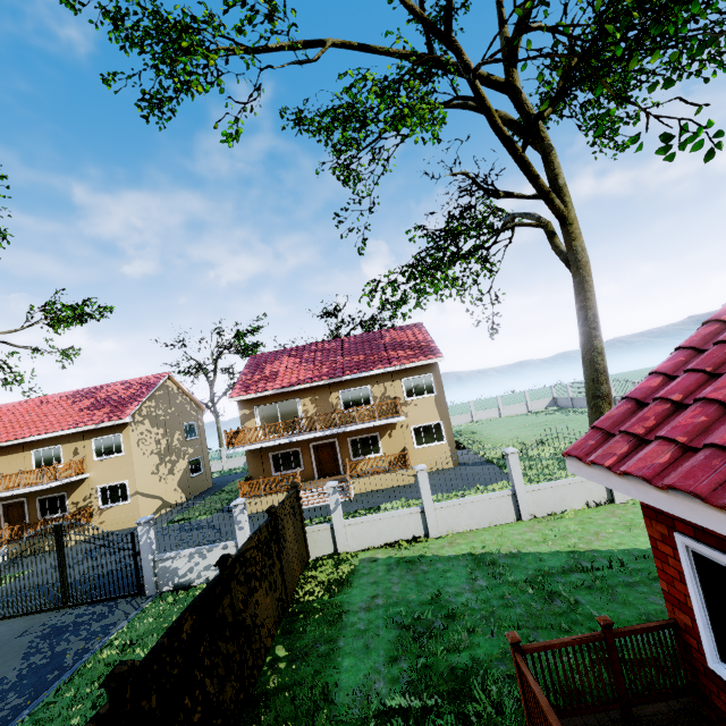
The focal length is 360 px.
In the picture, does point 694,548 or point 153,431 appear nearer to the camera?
point 694,548

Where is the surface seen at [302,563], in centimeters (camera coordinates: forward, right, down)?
(1151, -192, 635)

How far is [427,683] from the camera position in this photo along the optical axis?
6.20 m

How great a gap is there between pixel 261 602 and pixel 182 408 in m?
25.5

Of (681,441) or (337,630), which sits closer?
(681,441)

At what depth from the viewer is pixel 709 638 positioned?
12.5 feet

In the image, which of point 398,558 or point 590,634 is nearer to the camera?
point 590,634

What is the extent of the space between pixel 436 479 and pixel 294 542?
1105 cm

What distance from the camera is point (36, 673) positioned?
9.06m

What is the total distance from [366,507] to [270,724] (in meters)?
11.6

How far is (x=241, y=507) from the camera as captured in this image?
12.5 metres

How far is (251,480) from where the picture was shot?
22.7 m

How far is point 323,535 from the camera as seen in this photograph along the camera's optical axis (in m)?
12.5

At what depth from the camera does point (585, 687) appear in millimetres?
5383

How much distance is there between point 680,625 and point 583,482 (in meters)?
8.97

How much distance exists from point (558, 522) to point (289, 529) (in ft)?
27.4

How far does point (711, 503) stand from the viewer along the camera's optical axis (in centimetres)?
269

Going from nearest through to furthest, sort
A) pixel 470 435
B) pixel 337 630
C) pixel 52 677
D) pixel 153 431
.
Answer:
pixel 337 630 < pixel 52 677 < pixel 153 431 < pixel 470 435

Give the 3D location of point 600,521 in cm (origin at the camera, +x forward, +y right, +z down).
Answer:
(1094, 716, 477)

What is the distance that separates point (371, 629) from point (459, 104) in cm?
2507

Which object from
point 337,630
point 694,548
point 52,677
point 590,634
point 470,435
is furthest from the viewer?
point 470,435

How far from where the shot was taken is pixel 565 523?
443 inches

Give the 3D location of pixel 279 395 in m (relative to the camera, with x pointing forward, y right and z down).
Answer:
(23.08, -5.30, 2.06)
